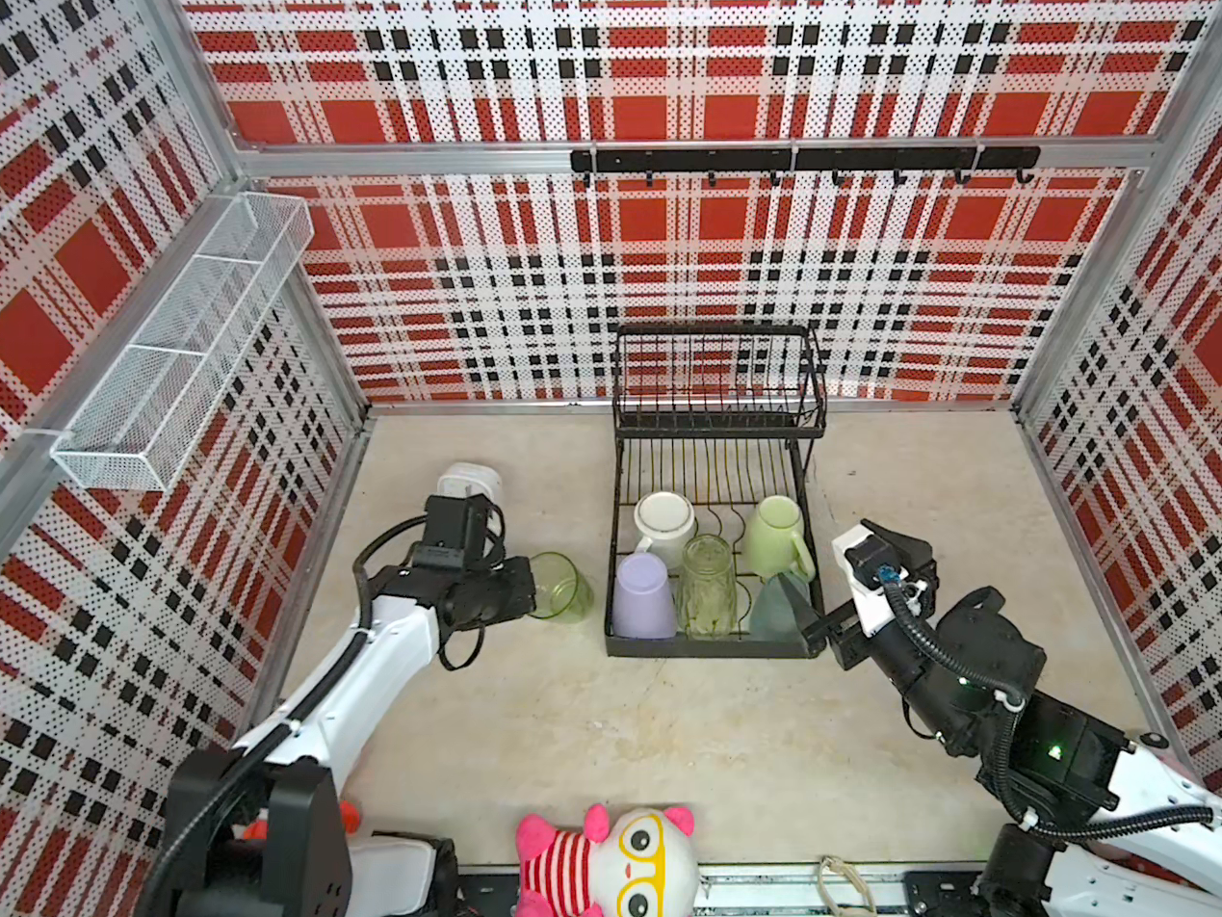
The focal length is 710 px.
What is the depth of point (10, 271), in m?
0.617
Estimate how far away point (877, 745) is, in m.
0.863
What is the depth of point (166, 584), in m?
0.806
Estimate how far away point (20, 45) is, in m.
0.630
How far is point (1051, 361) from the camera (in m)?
1.168
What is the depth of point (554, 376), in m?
1.264
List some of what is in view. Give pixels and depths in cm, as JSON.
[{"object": "pink striped plush doll", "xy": [634, 875], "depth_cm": 70.2}]
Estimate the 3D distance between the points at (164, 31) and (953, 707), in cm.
105.8
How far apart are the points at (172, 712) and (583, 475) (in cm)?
61.8
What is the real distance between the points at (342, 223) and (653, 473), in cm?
57.7
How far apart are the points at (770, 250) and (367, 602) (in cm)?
76.8
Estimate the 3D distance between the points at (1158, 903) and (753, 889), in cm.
38.0
